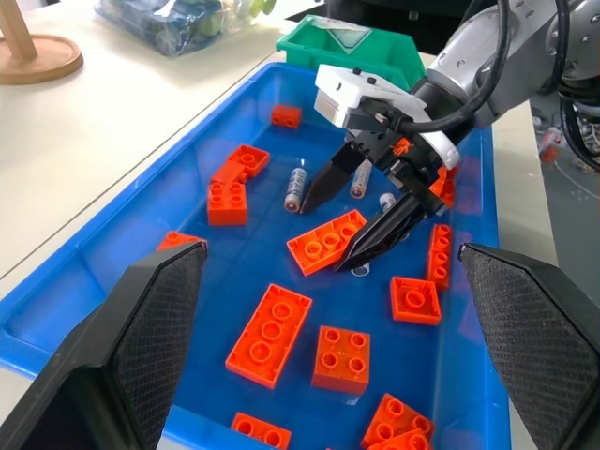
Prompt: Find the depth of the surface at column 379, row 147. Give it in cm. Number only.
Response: 24

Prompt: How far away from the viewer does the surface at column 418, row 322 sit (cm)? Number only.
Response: 24

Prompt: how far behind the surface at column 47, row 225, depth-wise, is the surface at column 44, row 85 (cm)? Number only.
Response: 16

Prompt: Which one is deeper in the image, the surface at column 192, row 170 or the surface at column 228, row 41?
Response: surface at column 228, row 41

